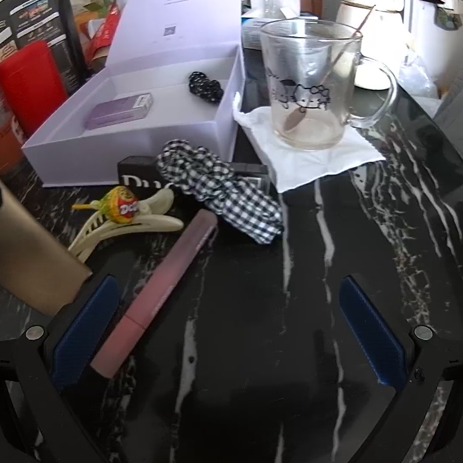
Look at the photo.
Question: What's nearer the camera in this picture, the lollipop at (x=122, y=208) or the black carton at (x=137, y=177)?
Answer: Pretty sure it's the lollipop.

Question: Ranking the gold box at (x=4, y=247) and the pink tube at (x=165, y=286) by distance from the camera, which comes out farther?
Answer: The pink tube, it's more distant.

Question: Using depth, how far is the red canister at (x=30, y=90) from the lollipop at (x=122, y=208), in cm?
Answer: ~29.7 cm

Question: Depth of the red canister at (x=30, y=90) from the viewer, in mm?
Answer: Its depth is about 291 mm.

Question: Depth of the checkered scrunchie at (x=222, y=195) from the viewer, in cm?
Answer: 16.6 cm from the camera.

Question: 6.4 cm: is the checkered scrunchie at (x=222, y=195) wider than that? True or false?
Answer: False

